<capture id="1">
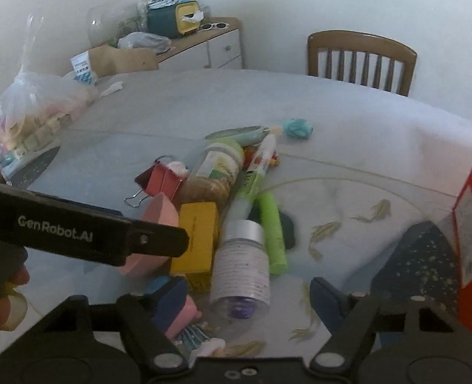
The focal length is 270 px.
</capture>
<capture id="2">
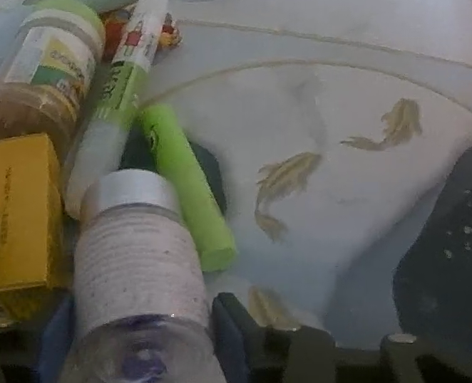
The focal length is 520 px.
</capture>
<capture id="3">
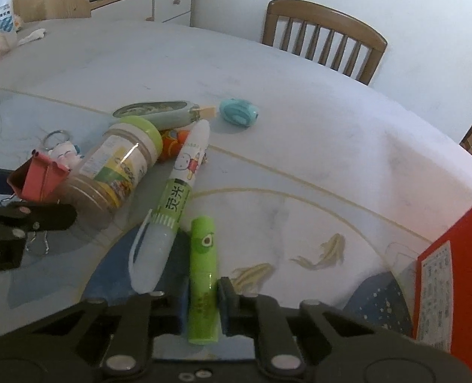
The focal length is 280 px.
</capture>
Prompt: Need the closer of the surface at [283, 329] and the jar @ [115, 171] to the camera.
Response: The closer one is the surface at [283, 329].

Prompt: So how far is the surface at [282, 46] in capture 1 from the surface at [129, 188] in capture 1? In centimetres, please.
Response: approx 107.3 centimeters

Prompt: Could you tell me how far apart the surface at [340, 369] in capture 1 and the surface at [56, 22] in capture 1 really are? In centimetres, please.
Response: The distance is about 101.9 centimeters.

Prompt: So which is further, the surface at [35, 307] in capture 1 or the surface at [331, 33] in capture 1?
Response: The surface at [331, 33] in capture 1 is more distant.

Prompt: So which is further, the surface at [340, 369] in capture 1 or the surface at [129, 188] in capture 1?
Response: I think the surface at [129, 188] in capture 1.

